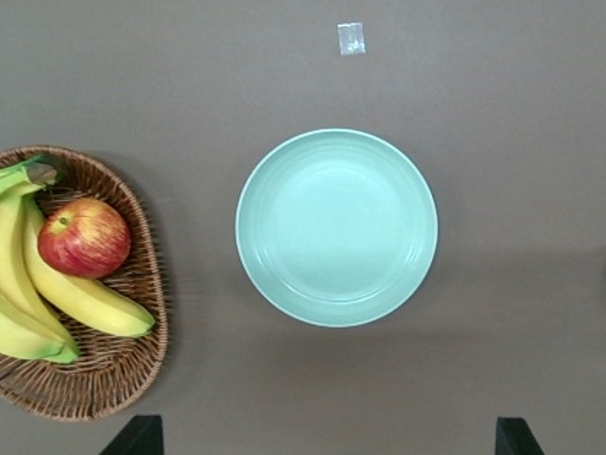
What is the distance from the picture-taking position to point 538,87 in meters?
0.531

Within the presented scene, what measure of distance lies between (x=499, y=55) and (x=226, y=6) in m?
0.271

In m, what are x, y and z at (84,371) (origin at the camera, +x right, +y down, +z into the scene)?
(-0.226, 0.150, 0.618)

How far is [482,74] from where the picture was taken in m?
0.536

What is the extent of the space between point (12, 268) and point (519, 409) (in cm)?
51.9

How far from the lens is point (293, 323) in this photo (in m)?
0.595

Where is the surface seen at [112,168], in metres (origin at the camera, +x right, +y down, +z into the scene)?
(-0.191, -0.060, 0.592)

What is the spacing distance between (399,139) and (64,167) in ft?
1.071

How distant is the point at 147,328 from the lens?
571 millimetres

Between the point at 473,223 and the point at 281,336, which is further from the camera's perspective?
the point at 281,336

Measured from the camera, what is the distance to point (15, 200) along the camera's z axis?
0.533 m

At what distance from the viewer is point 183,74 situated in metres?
0.569

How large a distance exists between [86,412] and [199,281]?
6.93 inches

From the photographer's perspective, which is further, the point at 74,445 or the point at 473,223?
the point at 74,445

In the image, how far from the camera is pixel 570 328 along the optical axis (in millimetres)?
563

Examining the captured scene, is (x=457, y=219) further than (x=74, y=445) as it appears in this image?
No

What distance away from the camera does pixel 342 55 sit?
549 mm

